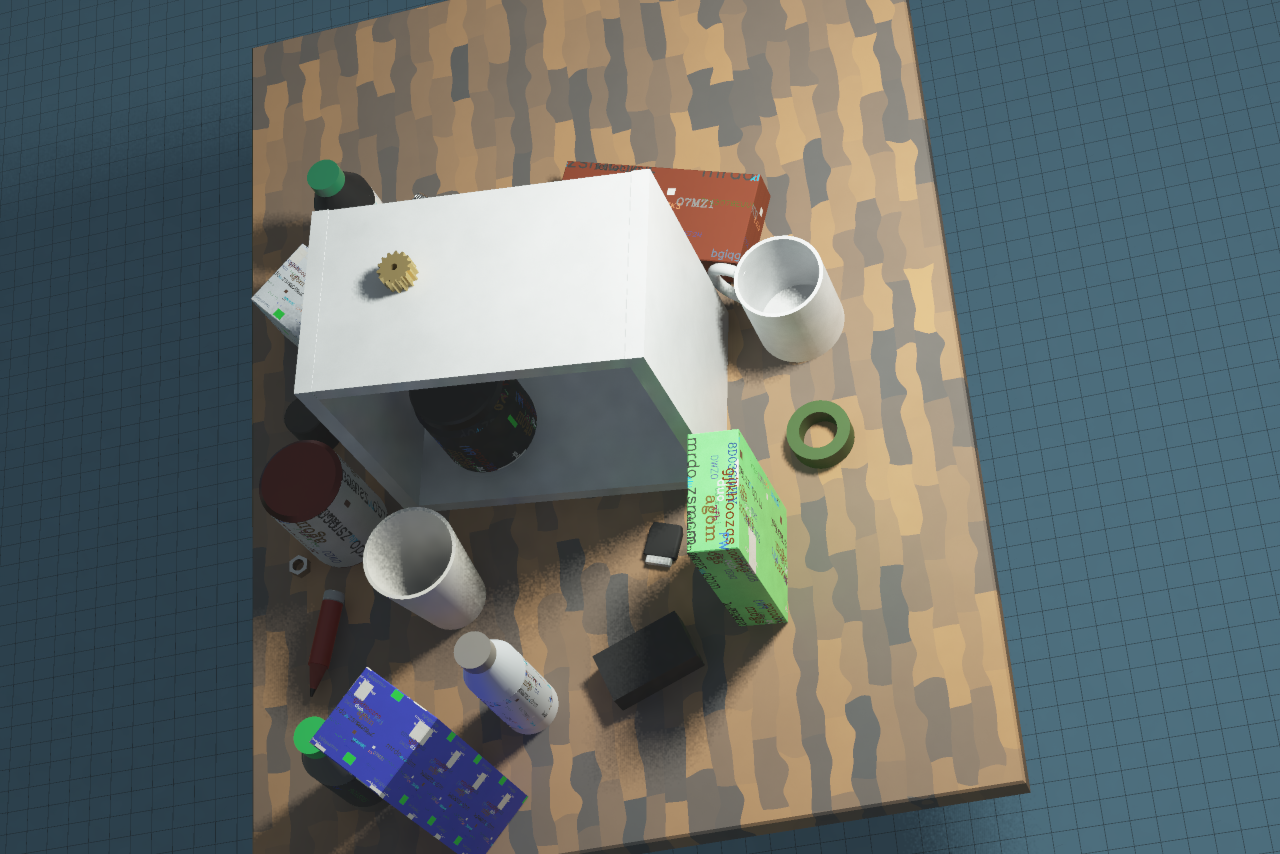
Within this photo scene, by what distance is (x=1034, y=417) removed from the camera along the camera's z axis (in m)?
2.832

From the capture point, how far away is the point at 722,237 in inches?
79.15

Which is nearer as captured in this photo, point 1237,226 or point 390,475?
point 390,475

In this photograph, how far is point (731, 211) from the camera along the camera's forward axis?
201.9 cm

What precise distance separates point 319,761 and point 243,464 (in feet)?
4.387

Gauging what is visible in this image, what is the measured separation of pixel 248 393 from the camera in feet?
10.400

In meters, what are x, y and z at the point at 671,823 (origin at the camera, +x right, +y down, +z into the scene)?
(0.025, 0.309, 1.846)

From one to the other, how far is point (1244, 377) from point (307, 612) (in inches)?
49.89

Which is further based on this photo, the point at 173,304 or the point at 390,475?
the point at 173,304

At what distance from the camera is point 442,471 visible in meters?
2.021

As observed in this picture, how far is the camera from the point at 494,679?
5.958ft

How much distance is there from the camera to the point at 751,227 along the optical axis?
201.9 centimetres

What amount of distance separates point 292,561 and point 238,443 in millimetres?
1137

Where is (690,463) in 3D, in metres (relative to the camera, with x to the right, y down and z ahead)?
(0.038, 0.028, 1.789)

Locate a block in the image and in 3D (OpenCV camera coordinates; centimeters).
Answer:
(648, 660), at (0.7, 18.5, 188.2)

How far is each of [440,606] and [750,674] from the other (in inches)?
10.05

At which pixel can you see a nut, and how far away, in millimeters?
(296, 562), 2036 millimeters

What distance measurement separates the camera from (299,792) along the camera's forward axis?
194.9cm

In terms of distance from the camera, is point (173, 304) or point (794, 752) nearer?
point (794, 752)
